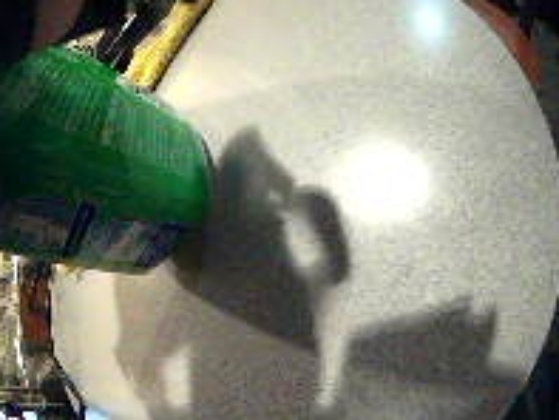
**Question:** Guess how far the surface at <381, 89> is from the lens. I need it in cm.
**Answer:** 6.8cm.

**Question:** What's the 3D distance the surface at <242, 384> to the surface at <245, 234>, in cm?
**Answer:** 6.2cm.

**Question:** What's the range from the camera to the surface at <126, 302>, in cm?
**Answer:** 12.0cm.

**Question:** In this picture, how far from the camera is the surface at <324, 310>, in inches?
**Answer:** 2.5in.

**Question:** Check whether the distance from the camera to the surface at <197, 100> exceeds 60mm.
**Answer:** Yes.

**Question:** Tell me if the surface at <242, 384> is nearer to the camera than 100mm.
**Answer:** Yes.

